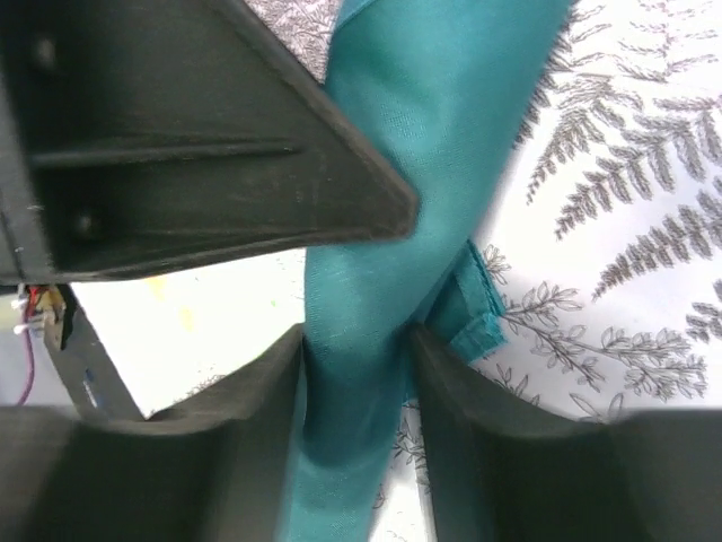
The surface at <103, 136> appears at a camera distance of 0.086 m.
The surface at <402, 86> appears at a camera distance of 0.109 m.
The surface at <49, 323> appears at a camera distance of 0.426 m.
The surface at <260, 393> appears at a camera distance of 0.087 m.
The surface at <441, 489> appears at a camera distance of 0.086 m.
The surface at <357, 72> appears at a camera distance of 0.114 m.
